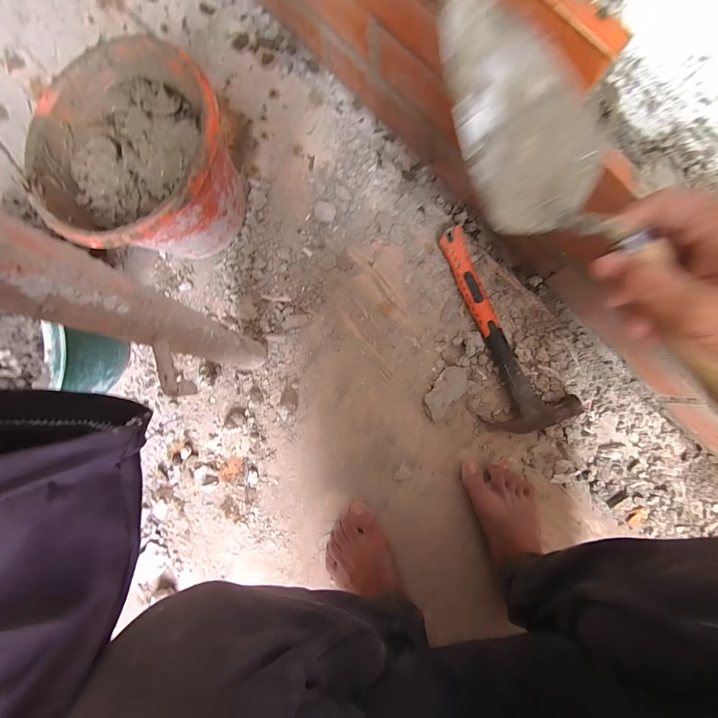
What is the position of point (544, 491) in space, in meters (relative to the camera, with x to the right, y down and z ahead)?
(0.270, 0.193, 0.476)

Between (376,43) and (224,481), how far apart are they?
2.118ft

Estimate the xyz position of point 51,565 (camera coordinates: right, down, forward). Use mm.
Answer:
(-128, 86, 136)

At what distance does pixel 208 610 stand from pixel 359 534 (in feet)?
1.05

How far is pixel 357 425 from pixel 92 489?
14.52 inches

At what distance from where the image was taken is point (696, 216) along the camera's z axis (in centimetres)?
17.8

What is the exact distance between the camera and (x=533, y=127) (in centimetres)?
22.0

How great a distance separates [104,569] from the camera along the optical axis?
0.515 feet

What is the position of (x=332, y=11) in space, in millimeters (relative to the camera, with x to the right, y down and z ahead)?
(-35, -459, 433)

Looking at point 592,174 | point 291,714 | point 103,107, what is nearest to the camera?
point 291,714

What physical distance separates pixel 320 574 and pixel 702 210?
22.28 inches

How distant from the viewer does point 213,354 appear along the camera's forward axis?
0.35m

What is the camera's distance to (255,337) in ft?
1.66

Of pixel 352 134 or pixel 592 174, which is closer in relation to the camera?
pixel 592 174

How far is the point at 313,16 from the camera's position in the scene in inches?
18.76

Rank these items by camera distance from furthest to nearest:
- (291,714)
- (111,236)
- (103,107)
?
(103,107) → (111,236) → (291,714)

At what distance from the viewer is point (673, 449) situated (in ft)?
1.53

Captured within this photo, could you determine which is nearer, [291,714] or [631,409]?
[291,714]

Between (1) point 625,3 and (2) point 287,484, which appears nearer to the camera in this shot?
(1) point 625,3

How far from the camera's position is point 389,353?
19.75 inches

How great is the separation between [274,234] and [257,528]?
0.46m

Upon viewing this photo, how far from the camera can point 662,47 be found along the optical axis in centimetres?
24.6

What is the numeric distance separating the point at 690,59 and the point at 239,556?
2.361 ft
